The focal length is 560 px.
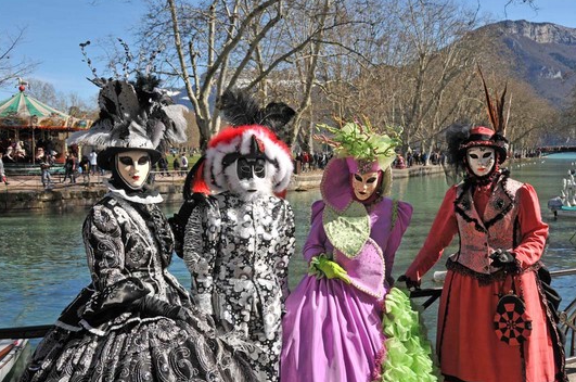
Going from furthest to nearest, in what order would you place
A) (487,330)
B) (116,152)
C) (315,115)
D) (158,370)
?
(315,115), (487,330), (116,152), (158,370)

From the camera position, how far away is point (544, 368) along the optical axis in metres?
2.90

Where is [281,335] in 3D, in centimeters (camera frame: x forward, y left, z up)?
(278, 3, -72)

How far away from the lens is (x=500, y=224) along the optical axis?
309 cm

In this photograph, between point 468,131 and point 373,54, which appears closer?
point 468,131

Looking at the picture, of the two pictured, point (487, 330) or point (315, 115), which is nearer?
point (487, 330)

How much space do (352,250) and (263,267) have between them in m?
0.60

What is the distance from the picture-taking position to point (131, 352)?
6.61 ft

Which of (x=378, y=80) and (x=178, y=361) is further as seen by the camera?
(x=378, y=80)

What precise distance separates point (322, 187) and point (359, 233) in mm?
398

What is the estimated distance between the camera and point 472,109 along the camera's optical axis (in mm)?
53323

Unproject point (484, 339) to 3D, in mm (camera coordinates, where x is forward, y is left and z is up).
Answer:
(2934, -1036, -781)

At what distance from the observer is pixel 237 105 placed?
10.3ft

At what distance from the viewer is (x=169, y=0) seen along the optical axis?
1632 cm

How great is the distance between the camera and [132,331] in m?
2.10

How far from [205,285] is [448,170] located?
1691 mm

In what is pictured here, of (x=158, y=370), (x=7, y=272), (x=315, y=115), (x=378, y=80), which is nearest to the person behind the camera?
(x=158, y=370)

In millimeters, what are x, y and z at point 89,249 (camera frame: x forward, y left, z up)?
(2250, 792, -231)

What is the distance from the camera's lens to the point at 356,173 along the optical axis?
3.30 meters

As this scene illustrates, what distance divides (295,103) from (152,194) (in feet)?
81.4

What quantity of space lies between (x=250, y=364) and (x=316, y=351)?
0.39m

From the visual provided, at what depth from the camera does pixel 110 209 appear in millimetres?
2327

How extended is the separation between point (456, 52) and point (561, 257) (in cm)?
3173
